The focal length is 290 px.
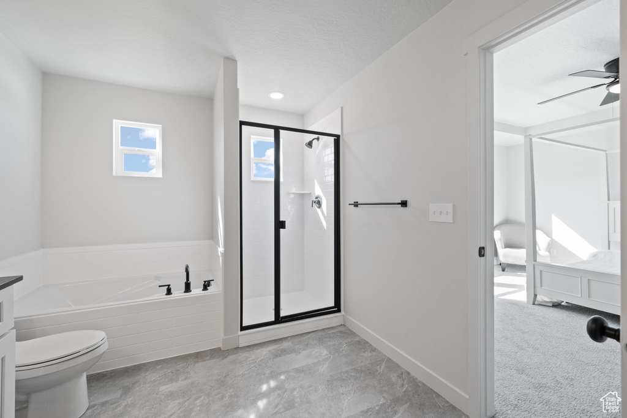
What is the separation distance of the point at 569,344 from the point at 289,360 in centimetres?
244

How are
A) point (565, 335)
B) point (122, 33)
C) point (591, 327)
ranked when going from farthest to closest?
point (565, 335) → point (122, 33) → point (591, 327)

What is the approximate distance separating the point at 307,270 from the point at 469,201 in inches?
75.7

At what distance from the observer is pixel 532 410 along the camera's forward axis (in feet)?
5.48

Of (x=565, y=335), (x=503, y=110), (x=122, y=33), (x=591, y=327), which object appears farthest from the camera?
(x=503, y=110)

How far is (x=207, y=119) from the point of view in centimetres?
352

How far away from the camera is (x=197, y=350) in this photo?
2441 millimetres

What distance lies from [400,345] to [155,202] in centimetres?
291

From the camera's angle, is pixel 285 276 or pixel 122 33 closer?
pixel 122 33

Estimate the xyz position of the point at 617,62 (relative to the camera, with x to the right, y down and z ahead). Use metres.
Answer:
(2.50, -1.21, 2.35)

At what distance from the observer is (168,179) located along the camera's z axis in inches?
131

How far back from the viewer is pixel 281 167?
284cm

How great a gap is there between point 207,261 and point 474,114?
10.3ft

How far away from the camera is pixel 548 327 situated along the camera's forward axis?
2.85m

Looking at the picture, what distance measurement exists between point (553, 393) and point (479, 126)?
69.8 inches

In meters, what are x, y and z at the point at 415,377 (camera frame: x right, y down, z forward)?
(0.73, 1.20, 2.04)

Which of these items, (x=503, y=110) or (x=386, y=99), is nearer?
(x=386, y=99)

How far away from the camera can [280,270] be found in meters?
2.86

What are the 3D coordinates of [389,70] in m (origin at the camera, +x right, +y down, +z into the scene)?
(0.62, -1.13, 2.33)

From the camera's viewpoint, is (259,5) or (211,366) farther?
(211,366)

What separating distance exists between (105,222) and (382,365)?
10.1 feet

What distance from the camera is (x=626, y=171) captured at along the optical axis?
93 cm

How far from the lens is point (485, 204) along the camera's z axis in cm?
164
